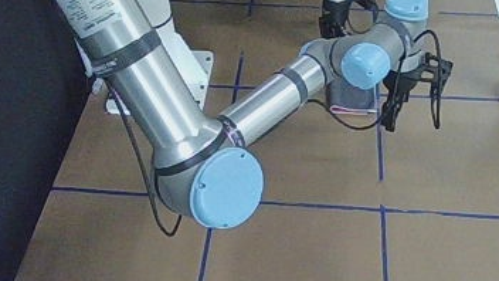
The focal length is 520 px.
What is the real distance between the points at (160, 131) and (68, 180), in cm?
69.8
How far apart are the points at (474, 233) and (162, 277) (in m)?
0.708
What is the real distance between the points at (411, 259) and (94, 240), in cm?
71.6
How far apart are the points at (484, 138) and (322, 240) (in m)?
0.541
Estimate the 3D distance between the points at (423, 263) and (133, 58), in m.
0.774
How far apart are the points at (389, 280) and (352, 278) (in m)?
0.079
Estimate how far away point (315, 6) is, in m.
1.707
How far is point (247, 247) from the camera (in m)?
1.180
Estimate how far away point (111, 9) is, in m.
0.613
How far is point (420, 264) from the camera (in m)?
1.156
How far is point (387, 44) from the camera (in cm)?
90.4
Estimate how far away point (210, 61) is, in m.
1.527
